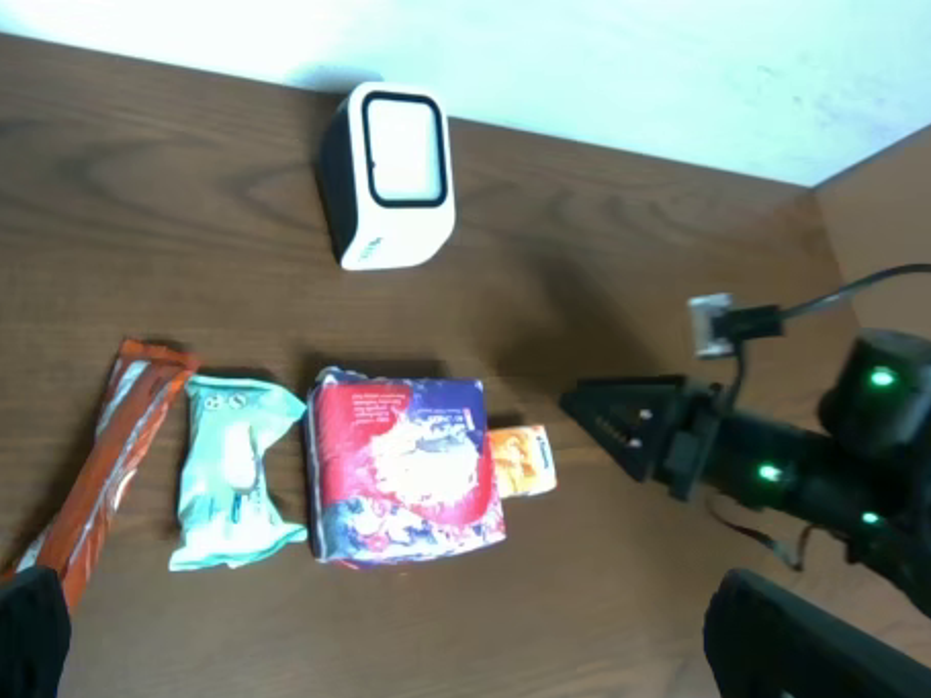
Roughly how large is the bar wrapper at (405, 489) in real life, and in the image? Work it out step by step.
Physical span ≈ 12.0 cm
Opposite edges: (398, 378), (411, 560)
Span in pixels = sqrt((411 - 398)^2 + (560 - 378)^2) = 182 px
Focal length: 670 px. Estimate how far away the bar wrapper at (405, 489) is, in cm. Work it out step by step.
Distance = focal length * physical span / span in pixels = 670 * 12.0 / 182 = 44.2 cm
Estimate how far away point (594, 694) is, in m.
0.531
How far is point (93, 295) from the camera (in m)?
0.432
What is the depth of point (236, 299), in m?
0.480
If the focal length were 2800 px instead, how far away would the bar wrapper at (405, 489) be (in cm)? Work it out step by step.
Distance = focal length * physical span / span in pixels = 2800 * 12.0 / 182 = 184.6 cm
